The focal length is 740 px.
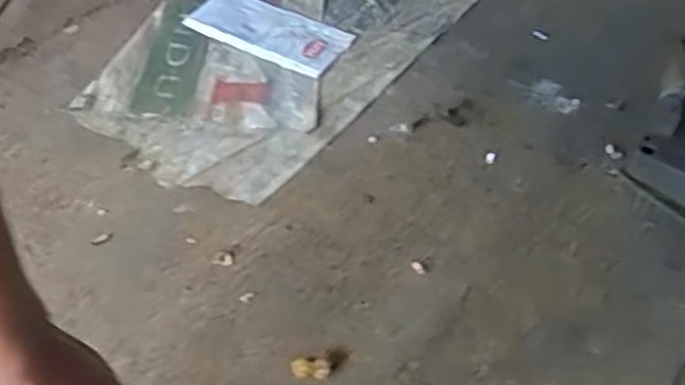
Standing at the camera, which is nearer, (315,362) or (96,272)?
(315,362)

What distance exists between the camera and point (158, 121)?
4.702 ft

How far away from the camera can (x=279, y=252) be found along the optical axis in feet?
4.038

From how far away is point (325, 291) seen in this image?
1179 millimetres

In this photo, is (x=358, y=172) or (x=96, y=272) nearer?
(x=96, y=272)

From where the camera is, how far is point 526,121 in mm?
1489

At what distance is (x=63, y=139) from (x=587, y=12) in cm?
123.2

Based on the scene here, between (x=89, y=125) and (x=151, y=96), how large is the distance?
145 mm

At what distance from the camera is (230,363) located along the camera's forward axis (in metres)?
1.082

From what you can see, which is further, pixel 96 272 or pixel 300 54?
pixel 300 54

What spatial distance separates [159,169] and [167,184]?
41mm

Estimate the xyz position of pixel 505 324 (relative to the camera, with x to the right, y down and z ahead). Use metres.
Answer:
(0.251, 0.204, 1.141)

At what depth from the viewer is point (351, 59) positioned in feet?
5.243

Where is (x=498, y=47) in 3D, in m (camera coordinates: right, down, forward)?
(0.346, -0.320, 1.646)

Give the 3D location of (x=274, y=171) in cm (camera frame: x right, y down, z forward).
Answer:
(-12.6, -3.9, 135.3)

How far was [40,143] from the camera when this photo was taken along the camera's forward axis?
137.4cm

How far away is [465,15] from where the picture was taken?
1.706 m

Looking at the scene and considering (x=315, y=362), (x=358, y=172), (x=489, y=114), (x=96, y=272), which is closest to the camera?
(x=315, y=362)

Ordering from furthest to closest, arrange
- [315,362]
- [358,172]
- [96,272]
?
1. [358,172]
2. [96,272]
3. [315,362]

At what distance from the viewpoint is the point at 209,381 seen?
1.063m

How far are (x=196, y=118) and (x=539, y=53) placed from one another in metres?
0.767

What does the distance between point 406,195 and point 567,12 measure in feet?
2.505

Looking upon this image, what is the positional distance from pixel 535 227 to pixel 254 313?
19.95 inches
